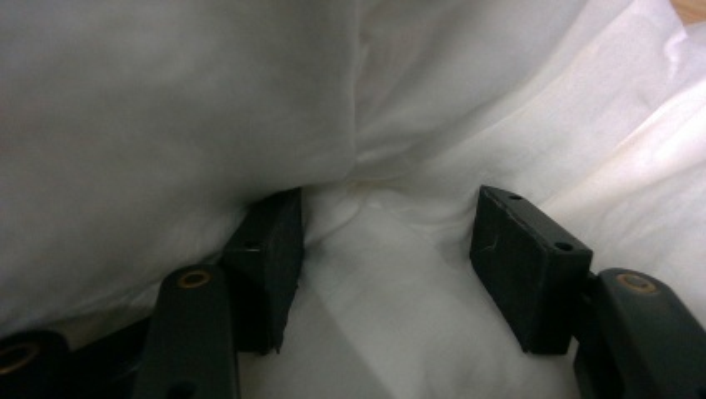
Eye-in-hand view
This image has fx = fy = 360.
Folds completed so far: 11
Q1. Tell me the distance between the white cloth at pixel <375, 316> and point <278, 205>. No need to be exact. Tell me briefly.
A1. approx 4 cm

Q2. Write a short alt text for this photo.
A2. A black two-fingered gripper reaches into folds of soft, pale fabric.

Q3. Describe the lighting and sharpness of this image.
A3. The lighting is dim, with a brighter area on the right, and the picture is slightly soft and grainy.

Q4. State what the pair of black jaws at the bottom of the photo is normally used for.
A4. They are normally used for gripping and holding objects so they can be picked up or moved.

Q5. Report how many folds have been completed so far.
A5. 11 folds

